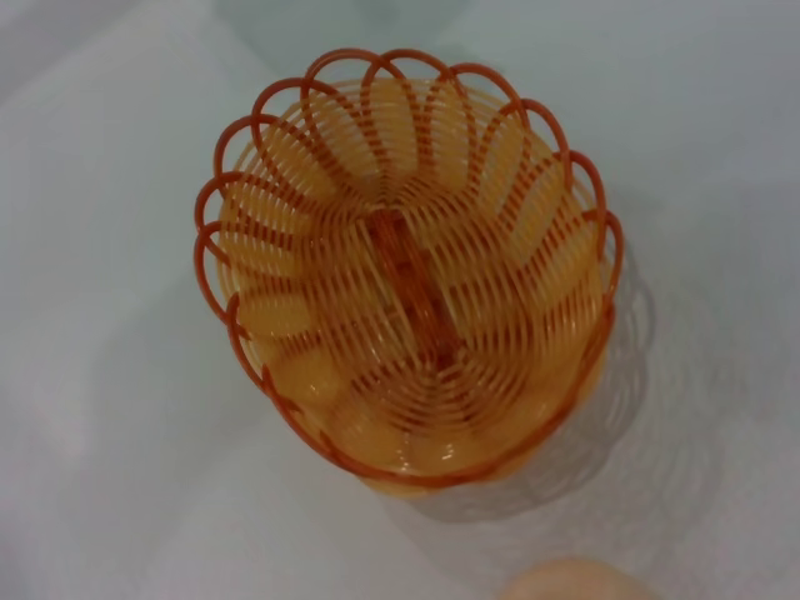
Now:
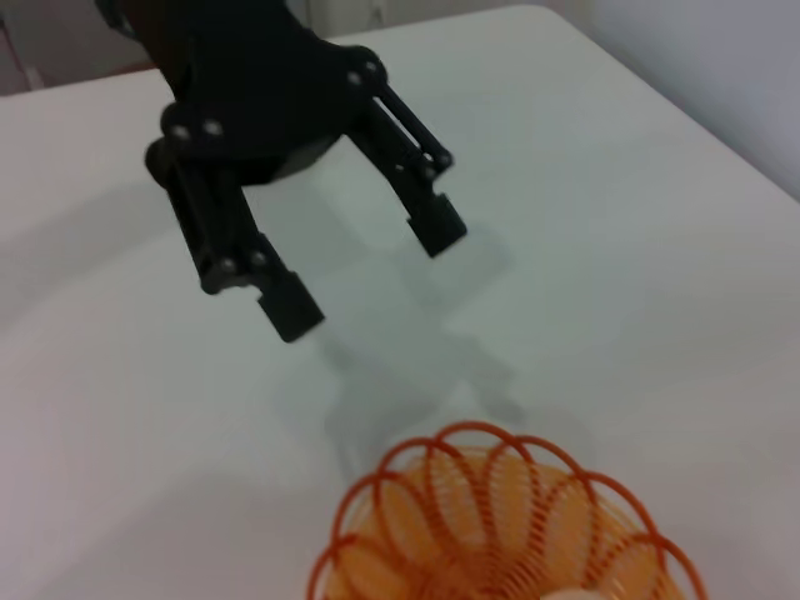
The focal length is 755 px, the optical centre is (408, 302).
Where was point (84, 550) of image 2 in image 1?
[29, 274]
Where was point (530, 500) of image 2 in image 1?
[411, 118]
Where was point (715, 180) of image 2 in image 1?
out of view
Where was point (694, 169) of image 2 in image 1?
out of view
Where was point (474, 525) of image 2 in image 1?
[366, 157]
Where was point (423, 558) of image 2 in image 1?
[321, 193]
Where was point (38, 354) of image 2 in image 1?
out of view
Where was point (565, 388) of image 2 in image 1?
[462, 41]
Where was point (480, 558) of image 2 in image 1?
[376, 183]
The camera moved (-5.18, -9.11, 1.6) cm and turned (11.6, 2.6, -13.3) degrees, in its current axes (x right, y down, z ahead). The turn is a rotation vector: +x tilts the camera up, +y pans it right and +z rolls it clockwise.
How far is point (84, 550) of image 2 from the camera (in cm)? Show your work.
Same point in image 1: (29, 274)
Lens distortion: small
Corrected for the turn = (29, 274) rotated by (-11.6, -2.6, 13.3) degrees = (-16, 334)
Shift in y = 334 − 550 = -216 px
Pixels from centre = 334 − 302 = 32 px
Depth = (focal length × move down − pixels from centre × move ahead) ÷ shift = (755 × (-9.11) − 32 × 1.6) ÷ (-216) = (-6878.05 − 51.2) ÷ (-216) = -6929.25 ÷ (-216) = 32.1 cm
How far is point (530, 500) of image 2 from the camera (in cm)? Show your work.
Same point in image 1: (411, 118)
Lens distortion: small
Corrected for the turn = (411, 118) rotated by (-11.6, -2.6, 13.3) degrees = (401, 275)
Shift in y = 275 − 500 = -225 px
Pixels from centre = 275 − 302 = -27 px
Depth = (focal length × move down − pixels from centre × move ahead) ÷ shift = (755 × (-9.11) − (-27) × 1.6) ÷ (-225) = (-6878.05 − (-43.2)) ÷ (-225) = -6834.85 ÷ (-225) = 30.4 cm
